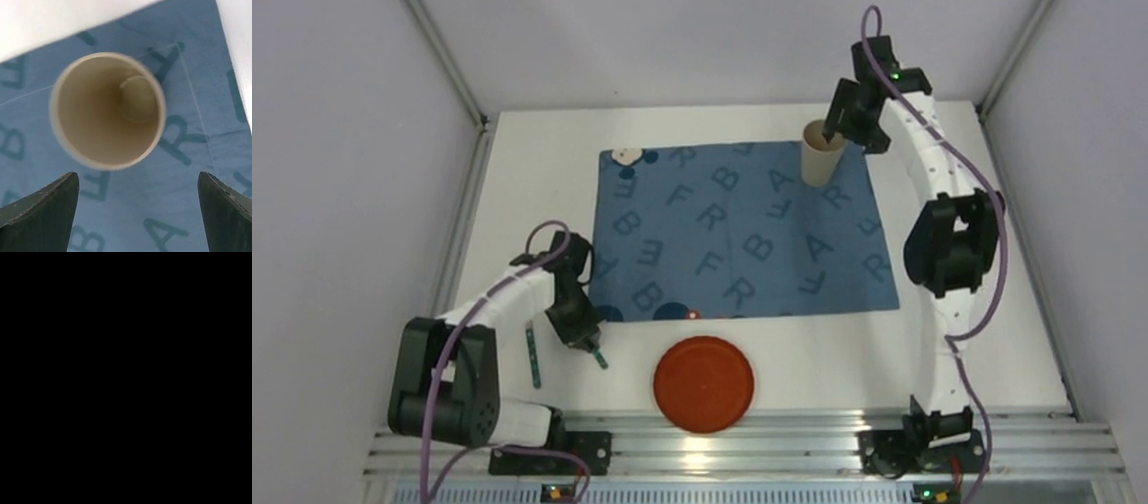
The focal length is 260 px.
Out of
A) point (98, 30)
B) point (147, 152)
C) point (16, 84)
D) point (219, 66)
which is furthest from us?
point (16, 84)

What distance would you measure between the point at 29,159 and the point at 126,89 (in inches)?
6.93

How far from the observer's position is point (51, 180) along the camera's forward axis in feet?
1.24

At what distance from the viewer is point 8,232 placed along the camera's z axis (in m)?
0.07

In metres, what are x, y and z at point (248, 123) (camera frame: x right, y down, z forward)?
(0.144, -0.003, 0.297)

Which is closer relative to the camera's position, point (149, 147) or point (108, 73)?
point (149, 147)

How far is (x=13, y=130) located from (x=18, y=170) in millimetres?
58

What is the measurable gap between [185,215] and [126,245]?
0.324ft

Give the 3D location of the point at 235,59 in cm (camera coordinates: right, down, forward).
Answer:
(12.4, -7.7, 29.3)

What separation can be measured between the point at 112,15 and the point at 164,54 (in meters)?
0.08

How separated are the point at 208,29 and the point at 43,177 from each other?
29.2cm

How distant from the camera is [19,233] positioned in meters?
0.08

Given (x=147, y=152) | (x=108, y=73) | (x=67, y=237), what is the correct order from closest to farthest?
(x=67, y=237)
(x=147, y=152)
(x=108, y=73)

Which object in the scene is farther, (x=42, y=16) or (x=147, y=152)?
(x=42, y=16)

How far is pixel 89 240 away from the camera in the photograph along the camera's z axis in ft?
1.24

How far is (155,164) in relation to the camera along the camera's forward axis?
334 millimetres

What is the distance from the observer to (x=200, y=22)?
0.29 m

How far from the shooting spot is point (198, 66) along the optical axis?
11.92 inches

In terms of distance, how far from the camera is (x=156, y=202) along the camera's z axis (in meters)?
0.34

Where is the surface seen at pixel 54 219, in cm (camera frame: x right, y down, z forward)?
(-2.9, 3.9, 10.8)

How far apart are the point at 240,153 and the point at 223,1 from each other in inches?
6.88

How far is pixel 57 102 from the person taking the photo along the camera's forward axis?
204 mm

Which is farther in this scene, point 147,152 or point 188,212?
point 188,212
